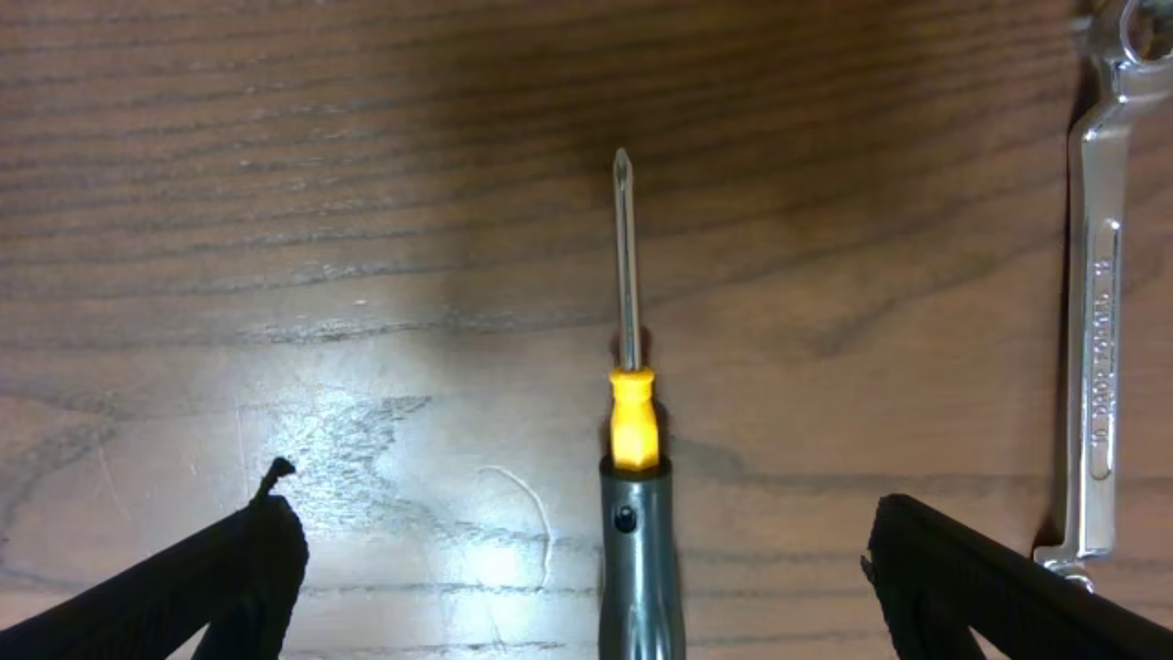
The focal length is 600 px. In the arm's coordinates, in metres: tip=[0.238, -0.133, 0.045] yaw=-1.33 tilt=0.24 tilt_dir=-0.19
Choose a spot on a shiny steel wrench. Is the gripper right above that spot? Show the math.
Shiny steel wrench: at (1129, 30)
Going straight down, the gripper lands at: (557, 418)
Error right in the image ≈ 0.125 m
Error up in the image ≈ 0.091 m
Image right, in the arm's axes = (cos(yaw), sin(yaw)) = (cos(-1.33), sin(-1.33)) = (0.238, -0.971)
Image up, in the arm's axes = (-sin(yaw), cos(yaw)) = (0.971, 0.238)
Move = error right × image right + error up × image up = 0.125 × (0.238, -0.971) + 0.091 × (0.971, 0.238) = (0.118, -0.100) m
New position = tip + move = (0.238, -0.133) + (0.118, -0.100) = (0.356, -0.233) m
Length of the move = √(0.118² + (-0.100)²) = 0.155 m
Lined up (within 0.02 m)? 0.155 ≥ 0.02, so no
